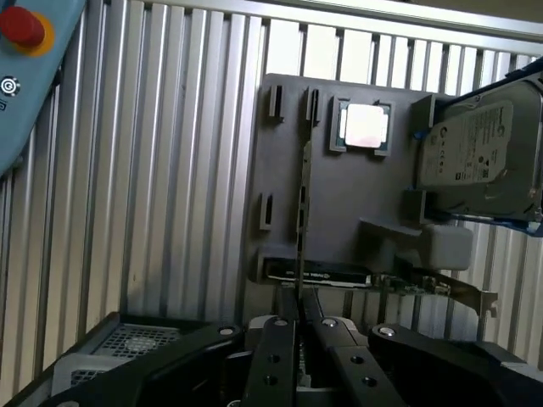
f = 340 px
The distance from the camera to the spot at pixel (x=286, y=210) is 34.7 cm.
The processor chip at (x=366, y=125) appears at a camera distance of 33.8 cm.
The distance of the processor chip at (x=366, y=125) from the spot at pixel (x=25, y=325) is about 40.0 cm.
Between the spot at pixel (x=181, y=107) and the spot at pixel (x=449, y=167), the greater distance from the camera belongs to the spot at pixel (x=181, y=107).
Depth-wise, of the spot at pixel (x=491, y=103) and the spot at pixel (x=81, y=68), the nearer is the spot at pixel (x=491, y=103).
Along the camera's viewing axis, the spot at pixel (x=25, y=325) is 33.4 cm out.
